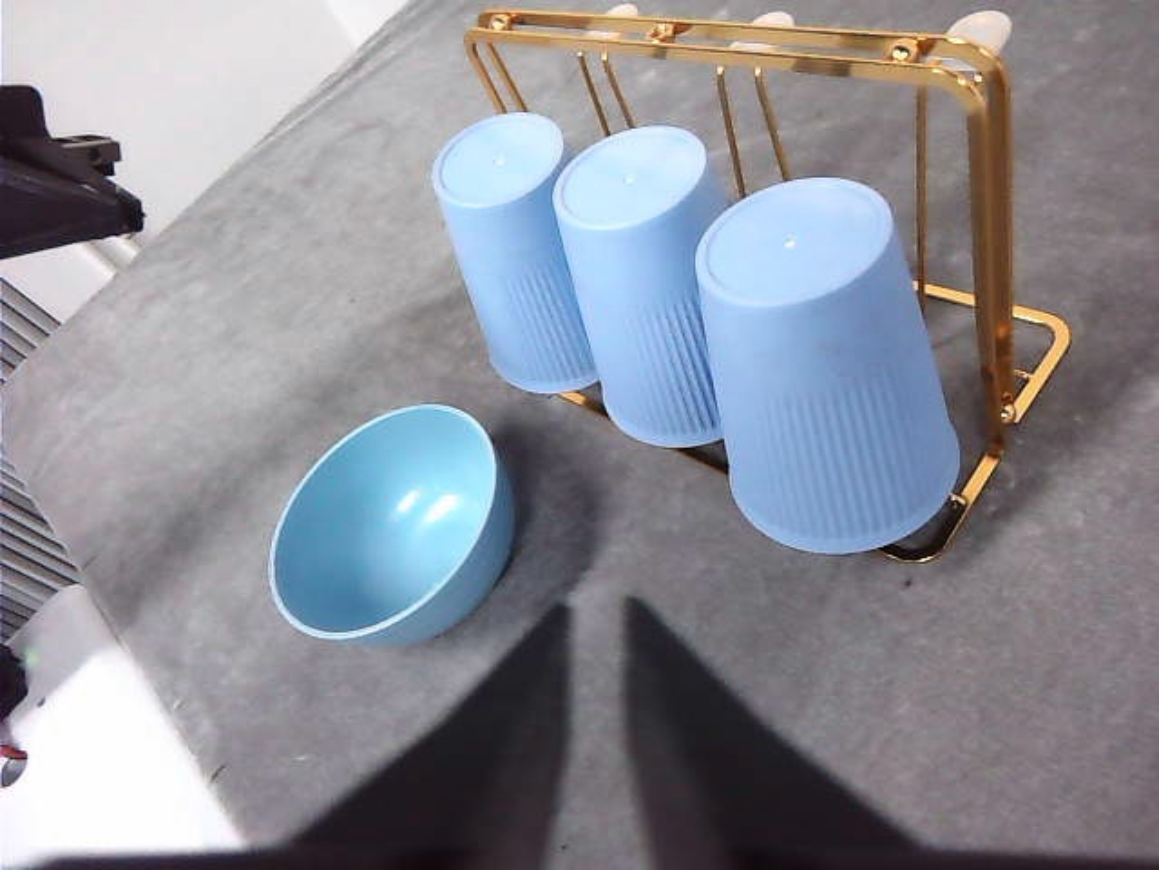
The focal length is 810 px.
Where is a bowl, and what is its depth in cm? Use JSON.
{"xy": [390, 526], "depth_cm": 42.2}
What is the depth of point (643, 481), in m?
0.393
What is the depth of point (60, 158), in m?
0.320
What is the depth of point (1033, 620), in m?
0.288
